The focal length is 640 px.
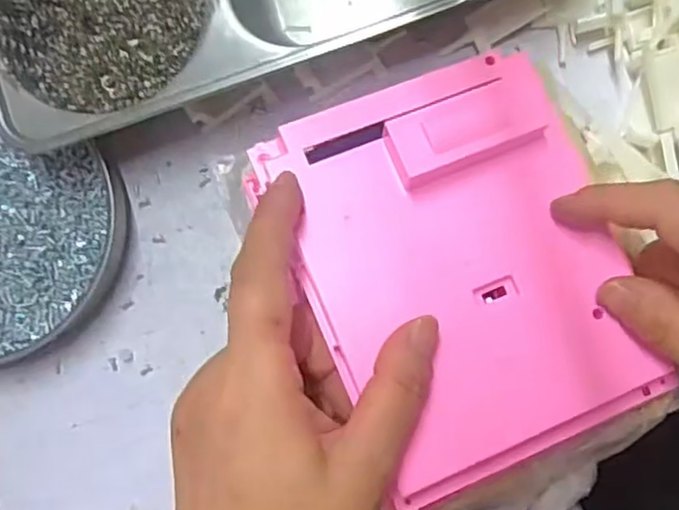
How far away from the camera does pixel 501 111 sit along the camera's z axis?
0.25 m

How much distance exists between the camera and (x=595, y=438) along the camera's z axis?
0.26 meters

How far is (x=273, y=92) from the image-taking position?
34.0 centimetres

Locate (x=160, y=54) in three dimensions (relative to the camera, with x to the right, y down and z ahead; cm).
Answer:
(-7.9, -9.1, 31.3)

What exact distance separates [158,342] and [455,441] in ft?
0.56

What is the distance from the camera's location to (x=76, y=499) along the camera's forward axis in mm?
334

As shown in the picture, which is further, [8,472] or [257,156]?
[8,472]

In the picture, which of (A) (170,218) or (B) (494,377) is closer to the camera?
(B) (494,377)

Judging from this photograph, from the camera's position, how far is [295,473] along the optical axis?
0.673 ft

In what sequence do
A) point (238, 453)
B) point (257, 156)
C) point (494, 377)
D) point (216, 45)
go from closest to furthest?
point (238, 453), point (494, 377), point (257, 156), point (216, 45)

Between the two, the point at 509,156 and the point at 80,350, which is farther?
the point at 80,350

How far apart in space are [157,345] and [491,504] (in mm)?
184

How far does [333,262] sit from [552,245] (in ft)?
0.29

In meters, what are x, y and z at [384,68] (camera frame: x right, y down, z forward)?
(0.024, -0.094, 0.332)

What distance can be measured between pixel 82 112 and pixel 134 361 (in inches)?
4.78

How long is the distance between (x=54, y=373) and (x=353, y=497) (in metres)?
0.20

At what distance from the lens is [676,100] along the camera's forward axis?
297 millimetres

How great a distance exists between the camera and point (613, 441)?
0.27 meters

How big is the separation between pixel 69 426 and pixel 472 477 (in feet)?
0.69

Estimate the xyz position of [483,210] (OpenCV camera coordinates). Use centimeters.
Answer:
(5.9, -1.8, 25.5)

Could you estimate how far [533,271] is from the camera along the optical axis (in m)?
0.25

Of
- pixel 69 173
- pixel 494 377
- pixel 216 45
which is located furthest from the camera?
pixel 69 173

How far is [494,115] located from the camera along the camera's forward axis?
246mm
